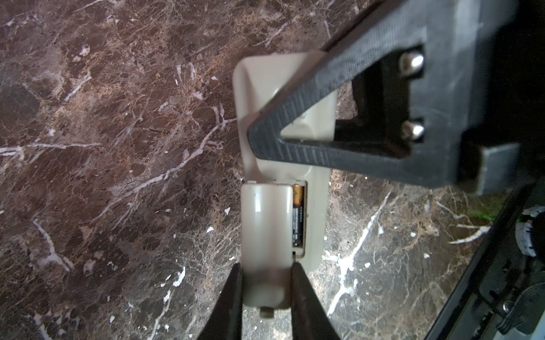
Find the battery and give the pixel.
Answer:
[297,217]

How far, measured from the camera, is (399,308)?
0.218 meters

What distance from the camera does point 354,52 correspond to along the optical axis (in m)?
0.062

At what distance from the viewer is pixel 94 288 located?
21.1cm

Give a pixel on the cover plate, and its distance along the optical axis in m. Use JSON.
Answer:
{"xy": [265, 235], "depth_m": 0.088}

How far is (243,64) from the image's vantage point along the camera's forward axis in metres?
0.085

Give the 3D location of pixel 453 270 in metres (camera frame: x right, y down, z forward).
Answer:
(0.222, 0.118, 0.227)

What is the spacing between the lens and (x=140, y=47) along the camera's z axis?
0.261 meters

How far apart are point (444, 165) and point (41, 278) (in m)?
0.364

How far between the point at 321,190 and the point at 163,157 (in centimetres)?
20.7

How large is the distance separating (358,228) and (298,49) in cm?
23.6

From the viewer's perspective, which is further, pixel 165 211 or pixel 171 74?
pixel 171 74

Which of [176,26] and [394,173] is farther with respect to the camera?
[176,26]

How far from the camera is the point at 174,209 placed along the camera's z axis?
22.8 cm

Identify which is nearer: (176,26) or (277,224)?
(277,224)

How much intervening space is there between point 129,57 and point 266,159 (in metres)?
0.283

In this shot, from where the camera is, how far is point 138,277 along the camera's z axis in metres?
0.215

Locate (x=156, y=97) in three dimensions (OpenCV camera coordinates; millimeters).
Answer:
(-144, -82, 250)

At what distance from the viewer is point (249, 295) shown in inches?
3.49
